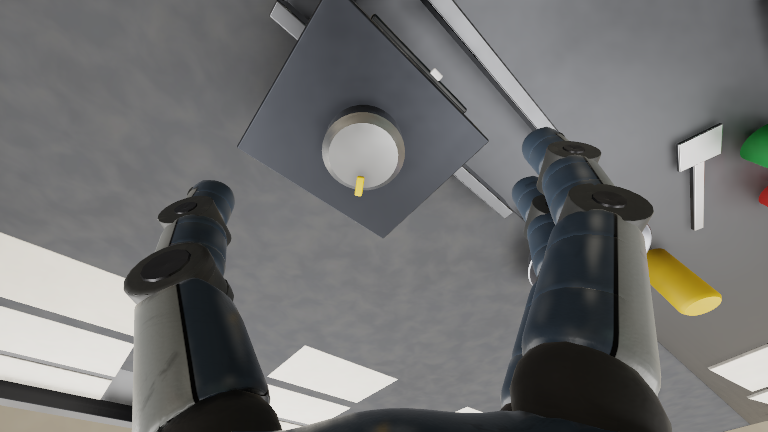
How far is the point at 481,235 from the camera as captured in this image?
1.464ft

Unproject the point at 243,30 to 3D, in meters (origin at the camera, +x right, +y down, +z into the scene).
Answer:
(-0.140, -0.184, 0.276)

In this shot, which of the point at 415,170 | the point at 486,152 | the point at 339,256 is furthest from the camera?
the point at 339,256

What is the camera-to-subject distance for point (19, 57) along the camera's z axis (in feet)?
0.924

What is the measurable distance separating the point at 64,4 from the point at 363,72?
0.304 meters

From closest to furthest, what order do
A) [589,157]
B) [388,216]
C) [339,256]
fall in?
[589,157], [388,216], [339,256]

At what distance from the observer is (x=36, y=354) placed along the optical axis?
0.594 meters

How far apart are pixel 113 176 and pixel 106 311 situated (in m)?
0.325

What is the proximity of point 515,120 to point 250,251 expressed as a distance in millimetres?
430

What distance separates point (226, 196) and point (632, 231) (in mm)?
137

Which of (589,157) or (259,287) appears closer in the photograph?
(589,157)

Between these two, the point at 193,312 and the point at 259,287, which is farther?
the point at 259,287

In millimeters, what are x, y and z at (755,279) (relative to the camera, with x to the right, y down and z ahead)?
(736, 126, 550)

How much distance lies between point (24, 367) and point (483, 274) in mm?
1032

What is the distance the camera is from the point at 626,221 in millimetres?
63

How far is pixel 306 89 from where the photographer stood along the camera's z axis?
0.205 meters

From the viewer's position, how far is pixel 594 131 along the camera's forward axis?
0.358 m

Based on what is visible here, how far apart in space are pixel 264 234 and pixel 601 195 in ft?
1.416

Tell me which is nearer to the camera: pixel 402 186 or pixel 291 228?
pixel 402 186

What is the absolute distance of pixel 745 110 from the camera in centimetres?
34.9

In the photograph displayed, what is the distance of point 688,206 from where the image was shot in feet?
1.429

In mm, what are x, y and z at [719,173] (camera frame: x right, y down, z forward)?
(486, -62, 402)

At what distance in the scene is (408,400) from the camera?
0.809 metres
